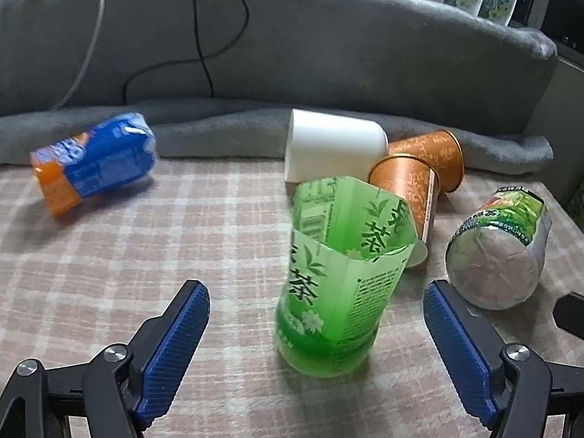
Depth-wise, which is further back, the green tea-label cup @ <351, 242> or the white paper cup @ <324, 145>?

the white paper cup

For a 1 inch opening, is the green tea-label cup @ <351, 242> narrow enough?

no

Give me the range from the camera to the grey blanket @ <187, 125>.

13.3 inches

